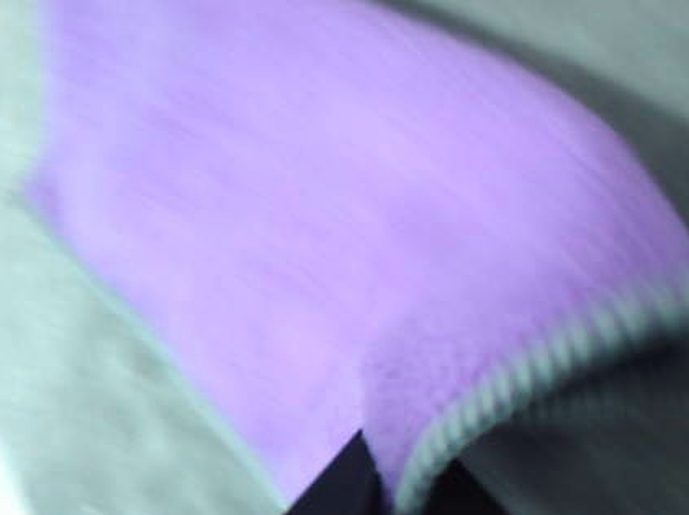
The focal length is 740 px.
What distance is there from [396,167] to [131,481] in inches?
6.14

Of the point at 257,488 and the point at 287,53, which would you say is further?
the point at 257,488

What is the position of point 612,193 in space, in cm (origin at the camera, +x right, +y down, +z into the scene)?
(4.1, -1.0, 11.2)

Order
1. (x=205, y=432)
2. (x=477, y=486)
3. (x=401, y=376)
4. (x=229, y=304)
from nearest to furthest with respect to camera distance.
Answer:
1. (x=477, y=486)
2. (x=401, y=376)
3. (x=229, y=304)
4. (x=205, y=432)

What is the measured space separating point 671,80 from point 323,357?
87mm

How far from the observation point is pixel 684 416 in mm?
108

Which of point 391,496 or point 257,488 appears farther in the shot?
point 257,488

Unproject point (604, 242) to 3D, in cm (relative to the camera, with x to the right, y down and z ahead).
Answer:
(4.0, -0.2, 11.1)

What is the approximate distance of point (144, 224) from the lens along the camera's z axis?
214 millimetres

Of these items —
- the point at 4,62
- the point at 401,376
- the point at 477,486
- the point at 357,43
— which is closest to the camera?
the point at 477,486

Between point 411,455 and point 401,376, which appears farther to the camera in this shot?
point 401,376

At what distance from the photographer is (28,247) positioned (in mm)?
320

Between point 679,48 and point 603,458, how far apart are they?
6.5 cm

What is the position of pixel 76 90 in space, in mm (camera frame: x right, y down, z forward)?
(-84, -52, 240)

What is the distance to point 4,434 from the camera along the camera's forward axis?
339mm

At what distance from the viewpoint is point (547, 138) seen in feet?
0.396

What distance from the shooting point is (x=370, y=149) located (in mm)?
149

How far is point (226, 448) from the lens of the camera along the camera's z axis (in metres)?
0.203

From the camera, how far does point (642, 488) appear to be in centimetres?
11.2

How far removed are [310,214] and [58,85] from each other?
0.422 ft

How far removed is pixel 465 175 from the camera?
132 millimetres
